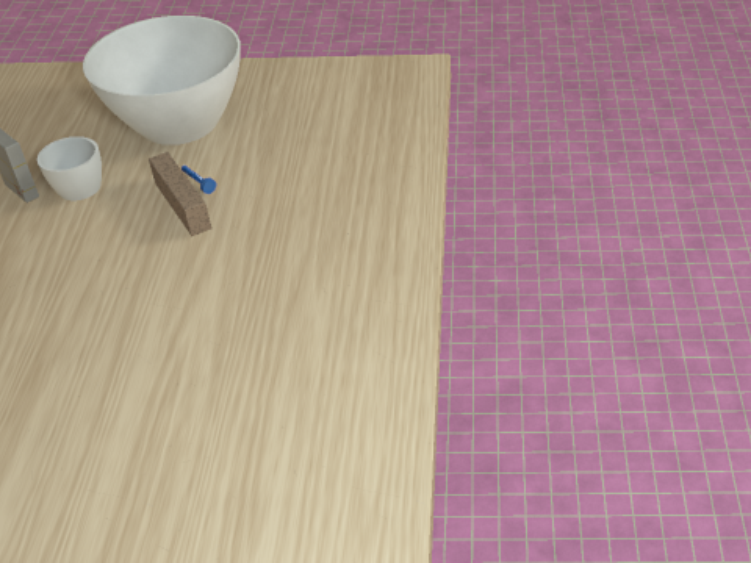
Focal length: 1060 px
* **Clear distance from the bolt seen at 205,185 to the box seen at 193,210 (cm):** 0.7 centimetres
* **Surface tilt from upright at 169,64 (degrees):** 27 deg
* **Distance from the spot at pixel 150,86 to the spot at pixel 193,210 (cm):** 22.3 centimetres
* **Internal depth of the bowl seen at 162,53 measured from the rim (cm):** 6.9 centimetres
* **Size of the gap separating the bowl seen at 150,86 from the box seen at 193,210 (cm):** 3.2 centimetres
